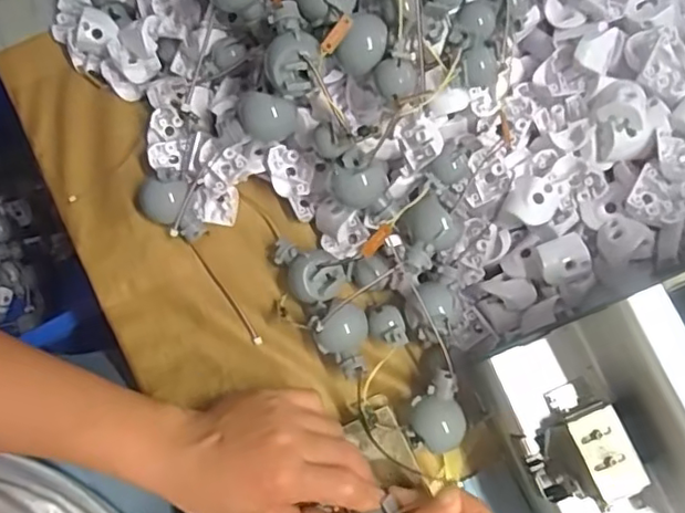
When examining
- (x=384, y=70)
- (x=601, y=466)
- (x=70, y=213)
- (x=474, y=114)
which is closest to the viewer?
(x=601, y=466)

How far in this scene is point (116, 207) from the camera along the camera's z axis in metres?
0.474

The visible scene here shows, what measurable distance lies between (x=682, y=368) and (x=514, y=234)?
6.52 inches

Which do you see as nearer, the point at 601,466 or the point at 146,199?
the point at 601,466

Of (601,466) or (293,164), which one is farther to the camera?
(293,164)

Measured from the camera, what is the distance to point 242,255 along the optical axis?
1.535 feet

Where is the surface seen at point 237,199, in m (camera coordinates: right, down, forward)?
(-0.075, -0.041, 0.465)

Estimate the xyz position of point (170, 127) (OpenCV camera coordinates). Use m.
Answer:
(-0.129, -0.097, 0.489)

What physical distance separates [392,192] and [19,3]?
0.358m

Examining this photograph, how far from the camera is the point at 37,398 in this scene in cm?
35.9

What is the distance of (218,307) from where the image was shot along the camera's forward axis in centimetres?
45.7

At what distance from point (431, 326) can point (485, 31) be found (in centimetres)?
18.8

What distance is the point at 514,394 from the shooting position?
36.4cm

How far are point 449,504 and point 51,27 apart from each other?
0.464m

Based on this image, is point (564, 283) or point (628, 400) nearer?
point (628, 400)

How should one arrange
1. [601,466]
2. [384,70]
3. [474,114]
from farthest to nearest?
1. [474,114]
2. [384,70]
3. [601,466]

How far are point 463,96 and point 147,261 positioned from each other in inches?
9.67

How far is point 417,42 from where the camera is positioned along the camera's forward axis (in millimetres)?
393

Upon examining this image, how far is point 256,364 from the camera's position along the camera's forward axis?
1.464 feet

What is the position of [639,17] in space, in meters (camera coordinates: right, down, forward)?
(0.196, -0.158, 0.428)

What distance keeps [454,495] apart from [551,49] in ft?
0.948

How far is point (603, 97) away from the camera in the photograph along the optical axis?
40.8cm

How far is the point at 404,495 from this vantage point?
36.8 centimetres
